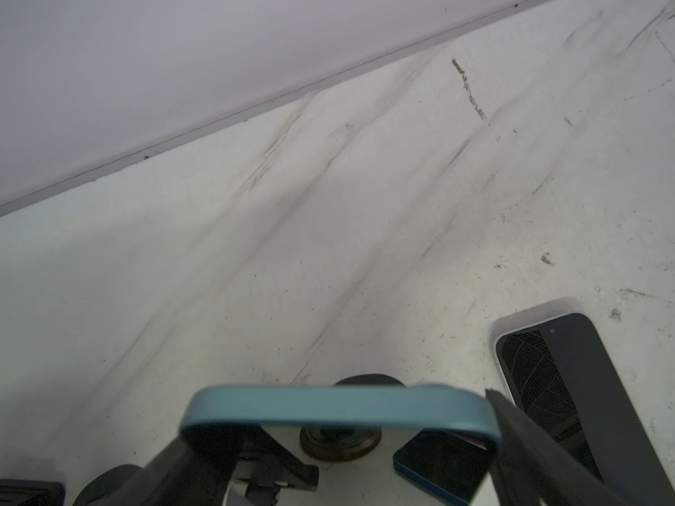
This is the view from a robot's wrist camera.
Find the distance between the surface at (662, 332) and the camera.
about 0.187 m
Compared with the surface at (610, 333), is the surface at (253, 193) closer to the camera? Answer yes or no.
no
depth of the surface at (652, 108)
about 0.222 m
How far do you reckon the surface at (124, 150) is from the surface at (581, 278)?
about 0.462 m
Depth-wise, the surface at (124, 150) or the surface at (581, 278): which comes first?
the surface at (581, 278)
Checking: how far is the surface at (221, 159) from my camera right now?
about 0.294 m
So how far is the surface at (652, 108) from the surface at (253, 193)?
about 0.359 m
